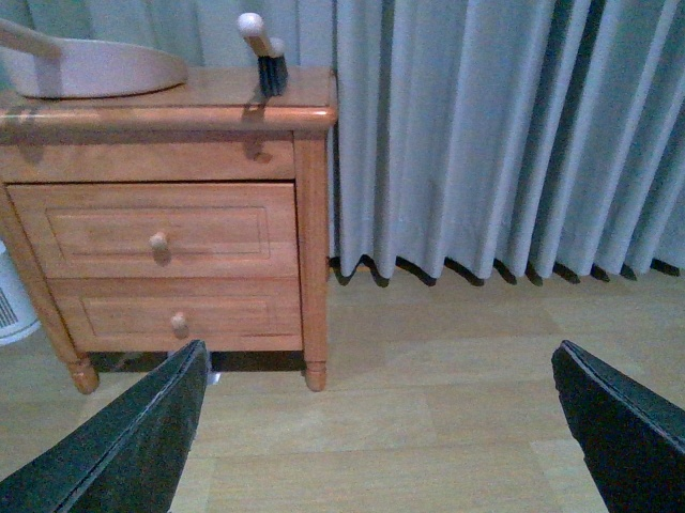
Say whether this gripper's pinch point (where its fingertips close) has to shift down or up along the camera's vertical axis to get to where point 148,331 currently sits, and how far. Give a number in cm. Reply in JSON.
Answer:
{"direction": "down", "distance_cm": 9.3}

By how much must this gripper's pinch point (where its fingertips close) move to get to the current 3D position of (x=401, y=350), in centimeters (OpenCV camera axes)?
(12.0, 16.9, 81.8)

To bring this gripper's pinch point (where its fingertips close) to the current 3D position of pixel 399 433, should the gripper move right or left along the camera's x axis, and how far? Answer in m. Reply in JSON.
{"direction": "right", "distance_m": 0.091}

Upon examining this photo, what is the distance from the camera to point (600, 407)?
8.3cm

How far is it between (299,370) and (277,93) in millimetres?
532

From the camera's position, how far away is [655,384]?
33.22 inches

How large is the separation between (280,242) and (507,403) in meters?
0.526

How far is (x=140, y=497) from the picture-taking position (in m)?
0.075

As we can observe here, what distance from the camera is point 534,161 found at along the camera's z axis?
0.896m

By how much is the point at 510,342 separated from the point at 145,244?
764 millimetres

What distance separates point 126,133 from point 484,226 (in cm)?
73.9

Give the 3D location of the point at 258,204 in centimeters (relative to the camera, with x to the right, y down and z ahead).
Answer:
(-11.5, -7.7, 58.4)

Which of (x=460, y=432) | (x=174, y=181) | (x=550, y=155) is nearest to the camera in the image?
(x=174, y=181)

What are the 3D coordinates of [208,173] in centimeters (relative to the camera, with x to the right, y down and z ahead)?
(-17.8, -11.6, 56.4)

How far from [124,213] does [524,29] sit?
0.751 m

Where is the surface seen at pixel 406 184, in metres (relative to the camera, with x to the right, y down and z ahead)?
(0.139, -0.168, 0.931)

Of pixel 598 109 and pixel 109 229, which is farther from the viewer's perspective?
pixel 598 109

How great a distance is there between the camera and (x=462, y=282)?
112.6cm

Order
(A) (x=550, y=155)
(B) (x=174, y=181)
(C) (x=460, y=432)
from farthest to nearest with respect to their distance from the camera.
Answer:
(A) (x=550, y=155)
(C) (x=460, y=432)
(B) (x=174, y=181)

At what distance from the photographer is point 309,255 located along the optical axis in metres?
0.630

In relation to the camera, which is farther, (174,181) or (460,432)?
(460,432)

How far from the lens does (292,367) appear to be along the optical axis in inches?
34.16

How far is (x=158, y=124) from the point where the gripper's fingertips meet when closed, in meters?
0.513

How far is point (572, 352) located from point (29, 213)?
0.688 meters

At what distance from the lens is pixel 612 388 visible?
0.081m

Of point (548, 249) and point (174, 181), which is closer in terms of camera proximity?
point (174, 181)

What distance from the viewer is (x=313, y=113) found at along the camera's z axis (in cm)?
51.5
